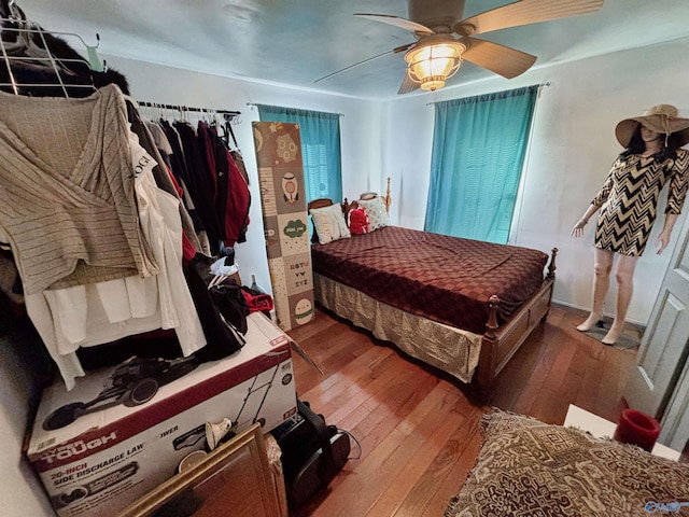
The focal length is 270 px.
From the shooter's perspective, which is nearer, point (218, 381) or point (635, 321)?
point (218, 381)

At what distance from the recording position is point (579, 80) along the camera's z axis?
238 centimetres

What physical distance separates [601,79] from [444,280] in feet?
7.52

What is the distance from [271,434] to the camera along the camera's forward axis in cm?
117

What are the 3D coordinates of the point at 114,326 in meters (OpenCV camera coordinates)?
(-0.67, 0.20, 0.78)

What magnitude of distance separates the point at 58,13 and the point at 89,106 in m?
1.44

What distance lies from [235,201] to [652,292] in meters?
3.48

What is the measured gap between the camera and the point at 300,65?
89.0 inches

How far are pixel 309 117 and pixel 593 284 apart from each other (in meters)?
3.35

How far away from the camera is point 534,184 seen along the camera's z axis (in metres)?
2.80

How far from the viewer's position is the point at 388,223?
358 centimetres

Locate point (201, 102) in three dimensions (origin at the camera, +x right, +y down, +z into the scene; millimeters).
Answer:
(-1303, -1421, 2422)

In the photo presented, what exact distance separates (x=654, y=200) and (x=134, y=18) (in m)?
3.62

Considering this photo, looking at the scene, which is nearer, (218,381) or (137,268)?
(137,268)

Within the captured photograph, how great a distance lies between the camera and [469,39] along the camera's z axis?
125 cm

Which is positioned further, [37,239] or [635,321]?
[635,321]

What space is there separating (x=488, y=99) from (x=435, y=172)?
35.9 inches

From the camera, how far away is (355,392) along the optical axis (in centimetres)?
184

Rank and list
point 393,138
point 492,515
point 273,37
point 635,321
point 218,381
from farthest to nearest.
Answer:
point 393,138 > point 635,321 > point 273,37 > point 218,381 > point 492,515

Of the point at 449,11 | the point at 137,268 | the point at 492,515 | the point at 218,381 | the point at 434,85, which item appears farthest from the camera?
the point at 434,85

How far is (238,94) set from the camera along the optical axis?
2.63m

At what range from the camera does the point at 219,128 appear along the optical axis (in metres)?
2.16

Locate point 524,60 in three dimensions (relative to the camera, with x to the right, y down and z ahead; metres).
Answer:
(0.91, -1.00, 1.34)
